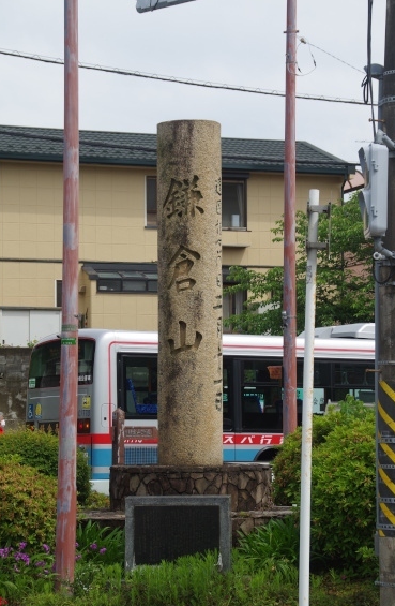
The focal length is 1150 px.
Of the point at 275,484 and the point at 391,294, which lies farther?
the point at 275,484

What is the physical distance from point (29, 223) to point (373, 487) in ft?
82.2

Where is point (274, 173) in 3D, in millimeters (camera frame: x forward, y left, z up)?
(36529, -2446, 4110)

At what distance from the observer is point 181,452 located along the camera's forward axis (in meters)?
12.7

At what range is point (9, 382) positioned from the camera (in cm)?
3013

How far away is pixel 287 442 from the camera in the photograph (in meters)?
13.2

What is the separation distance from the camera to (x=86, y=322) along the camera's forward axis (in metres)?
33.6

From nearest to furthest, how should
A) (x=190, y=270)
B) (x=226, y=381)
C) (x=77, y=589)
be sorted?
1. (x=77, y=589)
2. (x=190, y=270)
3. (x=226, y=381)

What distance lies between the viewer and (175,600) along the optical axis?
404 inches

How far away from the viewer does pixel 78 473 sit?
48.4ft

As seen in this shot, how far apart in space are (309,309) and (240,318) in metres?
23.7

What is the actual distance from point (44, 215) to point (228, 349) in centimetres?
1402

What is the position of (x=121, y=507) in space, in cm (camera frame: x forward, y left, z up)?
(1295, 85, -230)

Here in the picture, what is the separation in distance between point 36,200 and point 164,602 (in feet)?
84.5

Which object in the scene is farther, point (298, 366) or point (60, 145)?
point (60, 145)

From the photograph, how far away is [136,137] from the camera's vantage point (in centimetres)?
3854

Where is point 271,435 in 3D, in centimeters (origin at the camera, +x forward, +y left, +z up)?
(2254, -145, -260)

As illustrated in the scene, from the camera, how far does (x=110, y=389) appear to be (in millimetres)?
21487

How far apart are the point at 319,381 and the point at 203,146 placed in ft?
35.6

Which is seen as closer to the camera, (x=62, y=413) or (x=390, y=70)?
(x=390, y=70)

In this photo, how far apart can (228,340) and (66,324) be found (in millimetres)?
11912

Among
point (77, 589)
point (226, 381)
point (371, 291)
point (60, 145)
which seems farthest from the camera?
point (60, 145)

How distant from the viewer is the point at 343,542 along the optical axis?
11.2 meters
